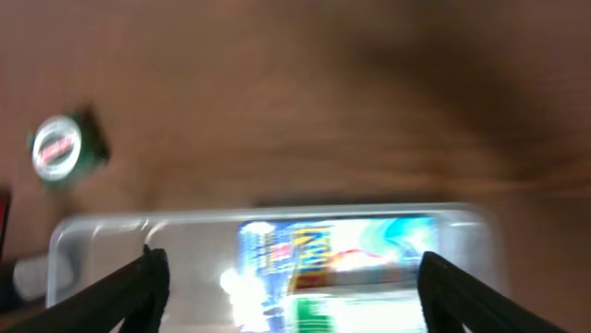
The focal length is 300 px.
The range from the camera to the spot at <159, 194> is 32.5 centimetres.
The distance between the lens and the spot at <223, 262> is 31.2 centimetres.
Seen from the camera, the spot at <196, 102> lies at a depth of 32.8 centimetres.
